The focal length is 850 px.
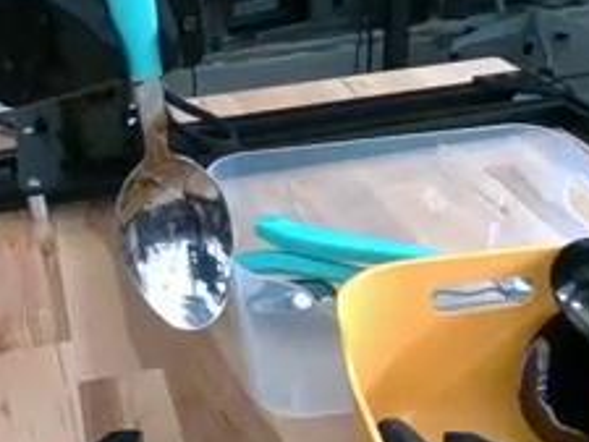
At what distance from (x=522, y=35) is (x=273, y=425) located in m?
3.464

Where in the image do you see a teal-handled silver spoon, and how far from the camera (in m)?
(174, 252), 0.261 m

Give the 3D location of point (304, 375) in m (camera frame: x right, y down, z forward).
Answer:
(0.005, 0.077, 0.419)

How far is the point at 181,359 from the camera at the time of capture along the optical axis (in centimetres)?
43.9

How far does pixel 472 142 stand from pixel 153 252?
46.6 centimetres

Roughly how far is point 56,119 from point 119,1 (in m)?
0.421

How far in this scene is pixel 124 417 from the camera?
0.398m

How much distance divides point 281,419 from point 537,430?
4.53 inches

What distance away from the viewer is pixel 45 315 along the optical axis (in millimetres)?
479

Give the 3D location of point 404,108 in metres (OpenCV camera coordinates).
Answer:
(0.089, -0.091, 0.727)

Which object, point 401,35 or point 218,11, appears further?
point 401,35

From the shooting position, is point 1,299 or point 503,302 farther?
point 1,299

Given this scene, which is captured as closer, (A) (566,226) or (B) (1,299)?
(B) (1,299)

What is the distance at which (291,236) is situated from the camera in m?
0.473

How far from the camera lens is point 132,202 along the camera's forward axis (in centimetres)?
25.4

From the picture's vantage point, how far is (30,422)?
0.394 meters

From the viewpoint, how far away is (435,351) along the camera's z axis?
37.5 centimetres

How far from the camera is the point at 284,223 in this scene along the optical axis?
48.5 centimetres
